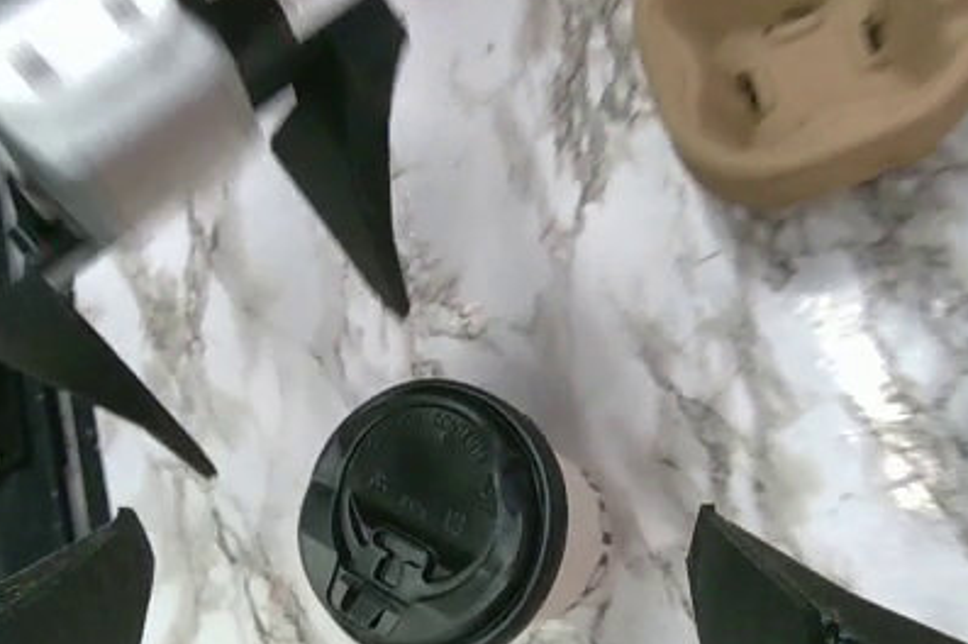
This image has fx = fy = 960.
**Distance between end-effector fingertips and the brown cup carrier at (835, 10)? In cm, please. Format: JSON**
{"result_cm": 30.9}

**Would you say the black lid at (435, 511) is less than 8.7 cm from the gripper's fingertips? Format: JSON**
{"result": false}

